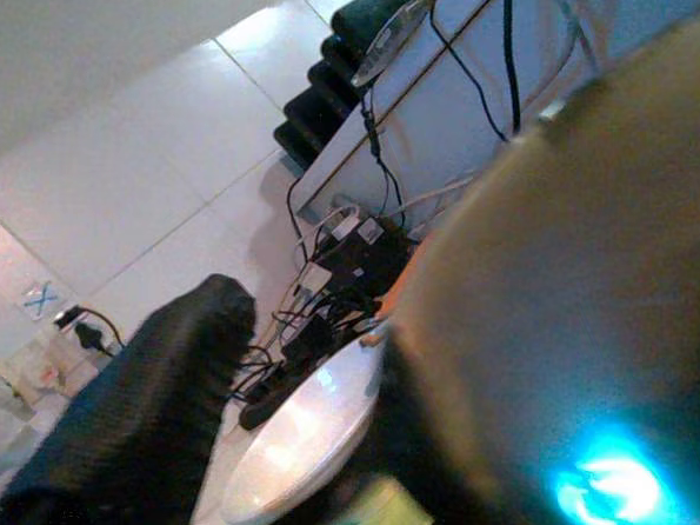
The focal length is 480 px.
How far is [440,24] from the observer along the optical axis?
485 mm

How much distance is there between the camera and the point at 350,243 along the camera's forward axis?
0.750m

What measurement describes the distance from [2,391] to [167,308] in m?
0.828

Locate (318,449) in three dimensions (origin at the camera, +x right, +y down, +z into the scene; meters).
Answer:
(-0.025, 0.143, 0.363)

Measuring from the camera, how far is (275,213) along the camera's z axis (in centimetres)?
94.4

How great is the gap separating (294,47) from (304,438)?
0.939m

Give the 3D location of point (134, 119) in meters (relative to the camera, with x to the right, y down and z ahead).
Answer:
(-0.404, -0.268, 0.880)

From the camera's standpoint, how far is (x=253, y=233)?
91.6 cm

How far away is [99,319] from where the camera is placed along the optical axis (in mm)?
763

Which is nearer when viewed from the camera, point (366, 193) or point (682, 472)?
point (682, 472)

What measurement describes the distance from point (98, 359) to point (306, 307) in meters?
0.362

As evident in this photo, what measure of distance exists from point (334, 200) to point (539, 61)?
1.558 feet

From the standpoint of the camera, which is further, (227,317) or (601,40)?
(601,40)

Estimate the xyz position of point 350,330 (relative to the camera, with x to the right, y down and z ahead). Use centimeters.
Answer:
(0.0, 9.2, 64.5)

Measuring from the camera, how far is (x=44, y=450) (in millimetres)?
61

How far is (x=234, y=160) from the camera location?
93.8cm

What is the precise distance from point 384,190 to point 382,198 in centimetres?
2.0

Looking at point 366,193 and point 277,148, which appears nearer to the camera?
point 366,193

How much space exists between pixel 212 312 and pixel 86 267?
82.0 centimetres

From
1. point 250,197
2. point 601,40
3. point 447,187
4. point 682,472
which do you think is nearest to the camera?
point 682,472

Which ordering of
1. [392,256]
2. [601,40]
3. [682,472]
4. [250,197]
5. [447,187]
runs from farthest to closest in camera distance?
[250,197], [392,256], [447,187], [601,40], [682,472]

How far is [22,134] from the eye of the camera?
2.633 ft

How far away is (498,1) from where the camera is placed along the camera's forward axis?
1.444ft
